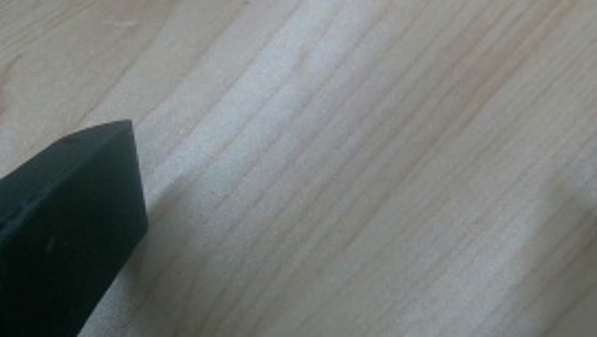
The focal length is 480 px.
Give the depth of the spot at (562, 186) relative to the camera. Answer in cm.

12.8 cm.

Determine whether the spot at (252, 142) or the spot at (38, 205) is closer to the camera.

The spot at (38, 205).

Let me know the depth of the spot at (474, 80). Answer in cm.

13.6 cm.

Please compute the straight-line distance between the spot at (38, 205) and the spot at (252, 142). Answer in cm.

7.1 cm.

